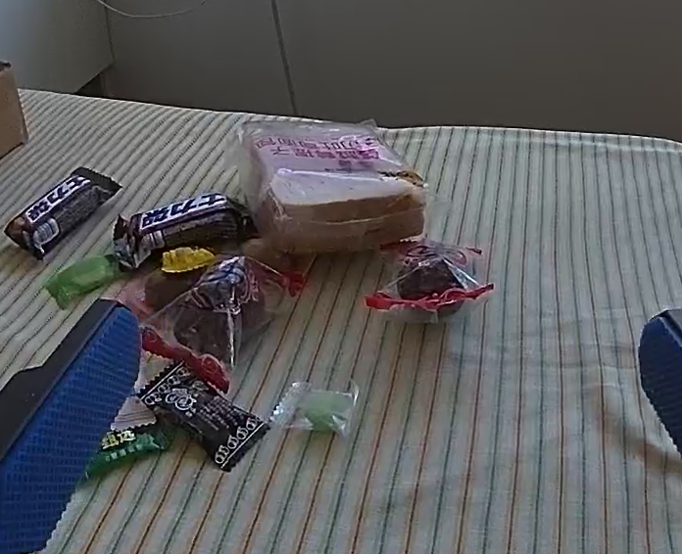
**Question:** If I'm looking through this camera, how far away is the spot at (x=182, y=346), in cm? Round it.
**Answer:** 27 cm.

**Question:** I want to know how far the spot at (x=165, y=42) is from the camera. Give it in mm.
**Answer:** 810 mm.

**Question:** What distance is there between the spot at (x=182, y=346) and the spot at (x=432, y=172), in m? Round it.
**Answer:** 0.20 m.

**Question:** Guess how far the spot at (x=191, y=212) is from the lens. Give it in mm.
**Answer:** 336 mm.

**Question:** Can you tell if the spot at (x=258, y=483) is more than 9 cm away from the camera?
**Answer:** Yes.

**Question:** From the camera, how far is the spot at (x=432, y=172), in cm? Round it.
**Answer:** 39 cm.

